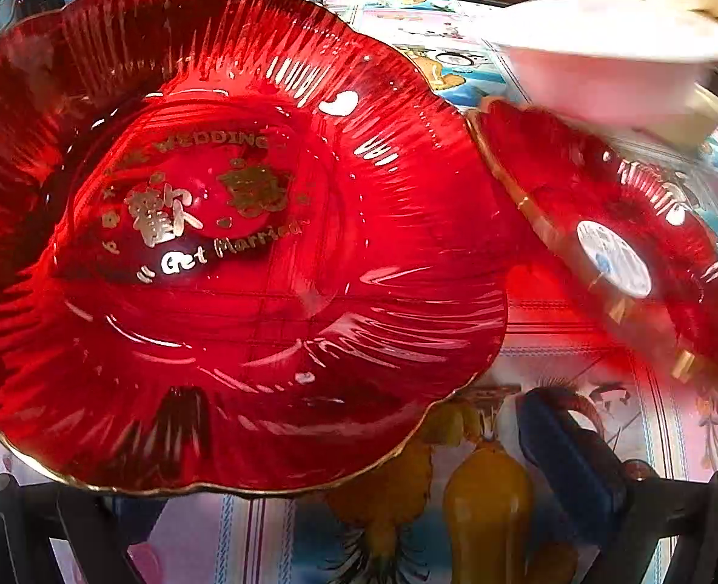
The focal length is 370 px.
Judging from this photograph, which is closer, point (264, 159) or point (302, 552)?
point (302, 552)

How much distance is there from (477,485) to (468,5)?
23.04 inches

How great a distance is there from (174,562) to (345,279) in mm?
120

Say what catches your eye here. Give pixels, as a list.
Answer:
- big red glass plate (219, 236)
- smaller red plate (620, 236)
- white bowl (613, 54)

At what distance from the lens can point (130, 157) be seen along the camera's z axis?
0.635 ft

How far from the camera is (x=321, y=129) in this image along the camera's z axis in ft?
0.646

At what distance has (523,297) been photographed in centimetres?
13.7

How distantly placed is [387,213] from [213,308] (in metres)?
0.083

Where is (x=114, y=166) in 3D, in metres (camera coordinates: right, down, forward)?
(-0.155, -0.078, 0.189)

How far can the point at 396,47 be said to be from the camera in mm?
286

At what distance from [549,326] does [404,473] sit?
7.7 centimetres

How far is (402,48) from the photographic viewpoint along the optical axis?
28.5 cm

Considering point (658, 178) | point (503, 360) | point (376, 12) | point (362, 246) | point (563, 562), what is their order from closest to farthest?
point (563, 562) < point (503, 360) < point (362, 246) < point (658, 178) < point (376, 12)

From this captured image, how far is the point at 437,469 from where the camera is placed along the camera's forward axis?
103 millimetres

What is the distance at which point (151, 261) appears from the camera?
148 millimetres

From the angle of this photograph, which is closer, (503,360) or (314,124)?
(503,360)

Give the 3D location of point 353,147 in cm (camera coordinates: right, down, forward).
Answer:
(-0.3, -7.6, 18.5)

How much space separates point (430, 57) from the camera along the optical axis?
27.4 centimetres
